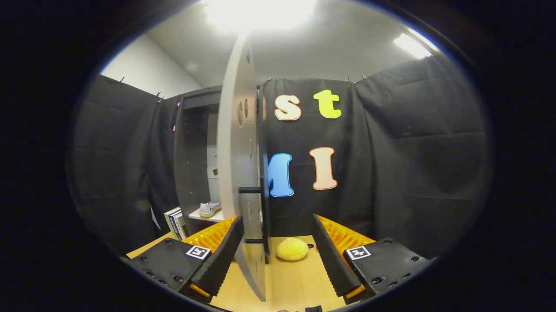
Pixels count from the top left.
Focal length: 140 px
**Question:** Which is the far one, the pale shelf located at (196, 214) or point (312, 124)?
**Answer:** point (312, 124)

**Question:** Okay, point (327, 206) versus the yellow plush toy located at (292, 249): which one's closer to the camera?
**Answer:** yellow plush toy located at (292, 249)

**Question:** depth from camera for point (160, 143)
Report lengths in inches. Digits only.
**Answer:** 30.1

**Question:** point (176, 212) or point (388, 177) nearer to camera
**Answer:** point (176, 212)

**Question:** I want to know how far the pale shelf located at (196, 214) is from point (338, 174). Report lengths in inches. Digits only.
**Answer:** 33.8

**Question:** camera to point (306, 187) distance pls
Report lengths in inches. Digits only.
**Answer:** 34.7

**Question:** Please estimate how far the yellow plush toy located at (292, 249) lies from point (160, 143). Report lengths in inches. Digits only.
**Answer:** 46.5

